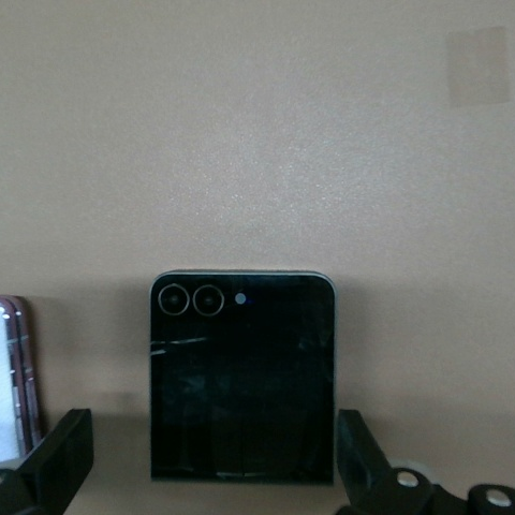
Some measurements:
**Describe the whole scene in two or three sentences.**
A glossy black phone-like device with rounded top corners and cameras at its upper left sits between two black gripper fingers against a plain beige surface. Part of another device with a dark reddish-purple edge shows at the left side of the photo. A slightly darker rectangular patch is visible on the surface at the upper right.

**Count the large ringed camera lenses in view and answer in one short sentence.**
There are two large ringed camera lenses.

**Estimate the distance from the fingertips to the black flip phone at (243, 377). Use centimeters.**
2.2

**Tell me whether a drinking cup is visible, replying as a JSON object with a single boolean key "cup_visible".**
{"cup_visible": false}

